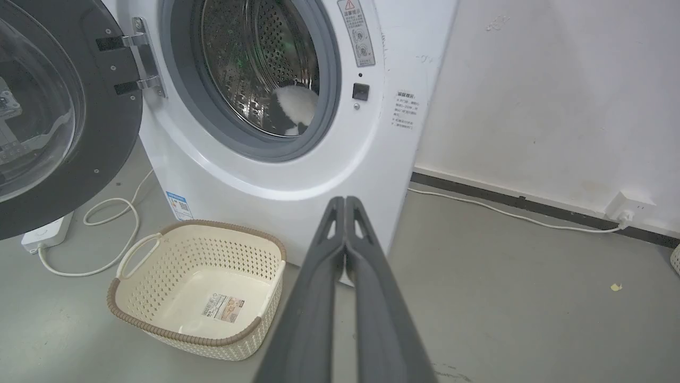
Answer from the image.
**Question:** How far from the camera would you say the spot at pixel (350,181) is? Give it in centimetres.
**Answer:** It's about 44.0 centimetres away.

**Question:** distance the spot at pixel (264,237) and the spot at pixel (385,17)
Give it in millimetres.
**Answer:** Just about 471 millimetres.

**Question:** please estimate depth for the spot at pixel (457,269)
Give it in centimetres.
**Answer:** 71.6 centimetres.

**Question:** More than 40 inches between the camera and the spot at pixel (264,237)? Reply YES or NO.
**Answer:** NO

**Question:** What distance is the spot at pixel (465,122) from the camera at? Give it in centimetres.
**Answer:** I'd say 82.2 centimetres.

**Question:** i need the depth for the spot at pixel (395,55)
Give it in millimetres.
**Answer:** Looks like 309 millimetres.

